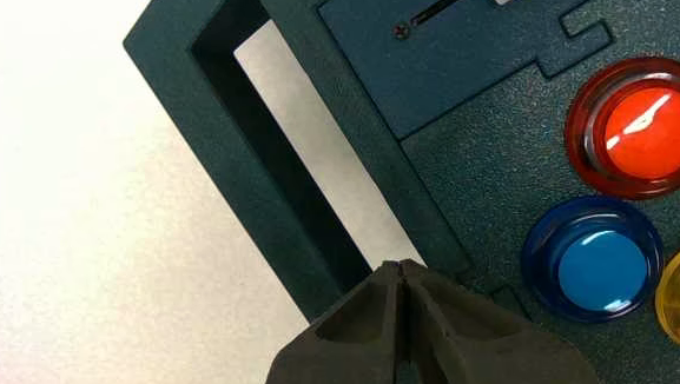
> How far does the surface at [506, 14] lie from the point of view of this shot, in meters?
Roughly 0.107 m from the viewpoint.
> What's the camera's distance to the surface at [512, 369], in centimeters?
Approximately 7.6 cm.
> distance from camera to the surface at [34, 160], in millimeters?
Approximately 217 mm.
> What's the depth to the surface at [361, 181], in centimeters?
About 19.9 cm.
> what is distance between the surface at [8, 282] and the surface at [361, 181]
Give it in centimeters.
They're about 16.7 cm apart.
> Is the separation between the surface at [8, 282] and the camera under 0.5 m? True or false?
true
